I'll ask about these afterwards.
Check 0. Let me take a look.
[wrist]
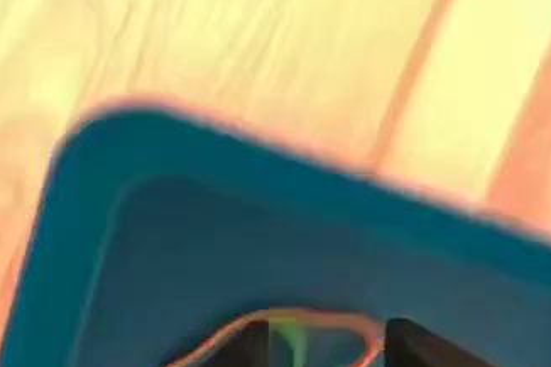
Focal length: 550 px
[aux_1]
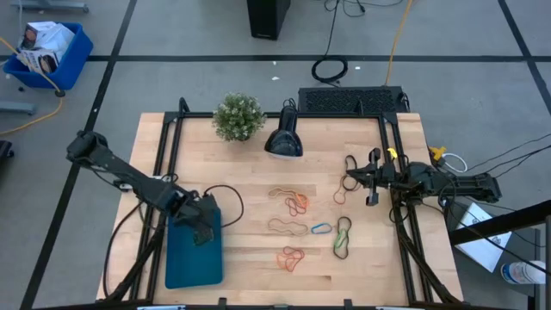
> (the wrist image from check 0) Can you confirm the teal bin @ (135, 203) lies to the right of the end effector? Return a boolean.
false
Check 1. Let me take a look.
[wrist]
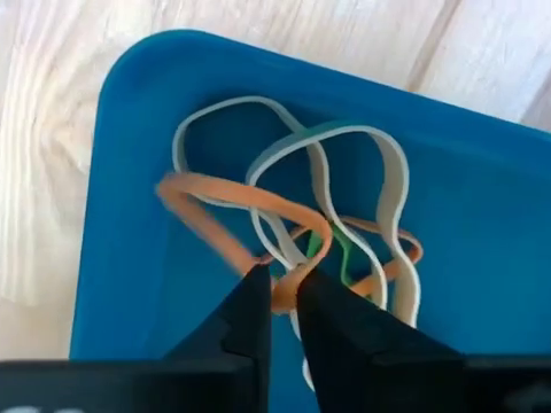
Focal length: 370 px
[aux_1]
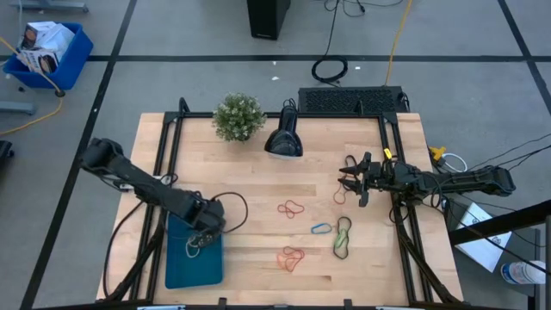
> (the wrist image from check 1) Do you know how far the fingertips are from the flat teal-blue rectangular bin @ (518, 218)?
112 mm
